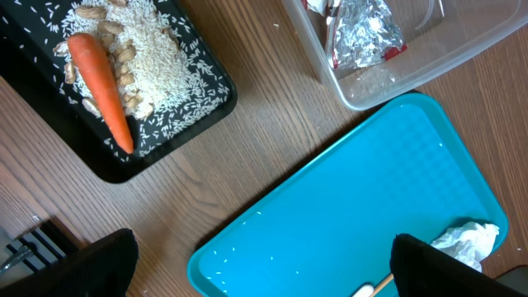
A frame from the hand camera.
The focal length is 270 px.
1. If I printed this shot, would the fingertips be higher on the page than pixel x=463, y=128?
no
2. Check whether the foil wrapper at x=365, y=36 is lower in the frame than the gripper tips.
no
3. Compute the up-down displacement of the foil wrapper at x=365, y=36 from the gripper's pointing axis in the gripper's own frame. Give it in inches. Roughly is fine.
up: 2 inches
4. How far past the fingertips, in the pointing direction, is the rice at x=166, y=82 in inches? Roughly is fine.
~9 inches
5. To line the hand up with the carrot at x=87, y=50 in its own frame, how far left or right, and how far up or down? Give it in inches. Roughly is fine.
left: 7 inches, then up: 2 inches
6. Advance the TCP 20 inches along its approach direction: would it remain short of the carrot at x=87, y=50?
no
